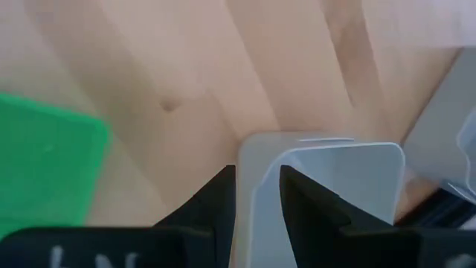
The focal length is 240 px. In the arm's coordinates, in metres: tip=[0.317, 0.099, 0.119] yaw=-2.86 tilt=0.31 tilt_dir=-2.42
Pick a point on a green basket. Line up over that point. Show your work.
Green basket: pixel (53, 138)
Where the gripper would land: (211, 123)
Gap right in the picture ≈ -0.129 m
Gap up in the picture ≈ -0.004 m
Picture right, in the arm's axes = (cos(yaw), sin(yaw)) = (cos(-2.86), sin(-2.86)) = (-0.961, -0.278)
Picture up, in the arm's axes = (-sin(yaw), cos(yaw)) = (0.278, -0.961)
Move = gap right * picture right + gap up * picture up = -0.129 * (-0.961, -0.278) + (-0.004) * (0.278, -0.961) = (0.123, 0.040) m
Target = tip + move = (0.317, 0.099) + (0.123, 0.040) = (0.440, 0.139) m
Length of the move = sqrt(0.123^2 + 0.040^2) = 0.129 m
Lined up before the move (within 0.02 m)? 0.129 >= 0.02, so no
